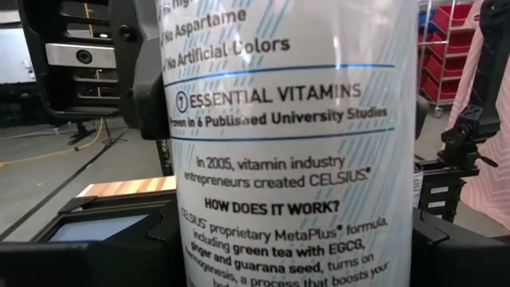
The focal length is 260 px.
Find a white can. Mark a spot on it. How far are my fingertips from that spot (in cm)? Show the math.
Where the fingertips would meet: at (281, 191), depth ~ 11.0 cm
White can: at (289, 72), depth ~ 4.4 cm
Ahead = object depth - fingertip depth = 4.4 - 11.0 = -6.6 cm
Right of the fingertips ~ -0.5 cm
Down from the fingertips ~ -3.2 cm
Total distance = sqrt(ahead**2 + right**2 + down**2) = sqrt((-6.6)**2 + (-0.5)**2 + (-3.2)**2) = 7.4 cm
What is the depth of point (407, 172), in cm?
5.3
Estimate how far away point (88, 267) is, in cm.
3.7
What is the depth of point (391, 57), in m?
0.047
